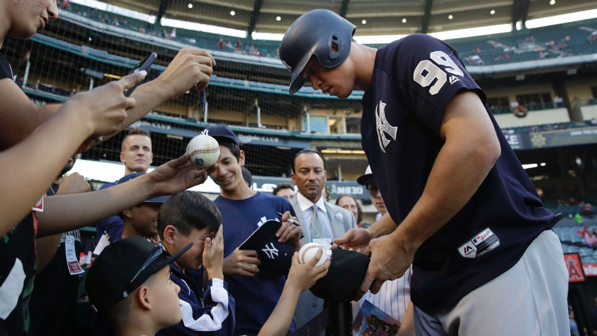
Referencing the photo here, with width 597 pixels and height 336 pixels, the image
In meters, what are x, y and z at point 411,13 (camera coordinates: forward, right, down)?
(30.42, 9.84, -13.52)

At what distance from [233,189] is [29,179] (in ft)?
7.06

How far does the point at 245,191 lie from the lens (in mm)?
2961

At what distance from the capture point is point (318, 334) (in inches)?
60.1

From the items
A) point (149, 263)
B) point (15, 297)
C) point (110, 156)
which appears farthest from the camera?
point (110, 156)

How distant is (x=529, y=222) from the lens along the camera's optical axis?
1319 millimetres

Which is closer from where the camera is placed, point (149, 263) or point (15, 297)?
point (15, 297)

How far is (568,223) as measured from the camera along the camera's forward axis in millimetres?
20594

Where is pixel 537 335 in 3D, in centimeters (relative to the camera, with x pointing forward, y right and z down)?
(122, 84, 59)

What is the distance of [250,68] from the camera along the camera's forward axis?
91.6 feet

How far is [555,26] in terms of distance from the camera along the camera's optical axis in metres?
30.5

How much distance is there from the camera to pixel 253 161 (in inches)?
1054

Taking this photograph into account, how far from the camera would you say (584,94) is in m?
26.4

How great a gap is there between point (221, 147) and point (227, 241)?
2.60 ft

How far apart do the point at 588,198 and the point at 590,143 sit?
3655 millimetres

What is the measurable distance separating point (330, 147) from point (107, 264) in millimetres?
27054

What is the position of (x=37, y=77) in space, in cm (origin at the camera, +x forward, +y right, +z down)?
(2017, -1512, -523)

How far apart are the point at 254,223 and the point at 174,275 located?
3.07 feet

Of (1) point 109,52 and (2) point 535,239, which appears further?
(1) point 109,52

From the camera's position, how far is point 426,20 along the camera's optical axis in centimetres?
3062

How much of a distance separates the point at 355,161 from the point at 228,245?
27.3 meters

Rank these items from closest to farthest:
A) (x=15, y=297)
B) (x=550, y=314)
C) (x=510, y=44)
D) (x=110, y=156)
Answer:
(x=15, y=297) → (x=550, y=314) → (x=110, y=156) → (x=510, y=44)

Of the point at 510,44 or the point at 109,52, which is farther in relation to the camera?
the point at 510,44
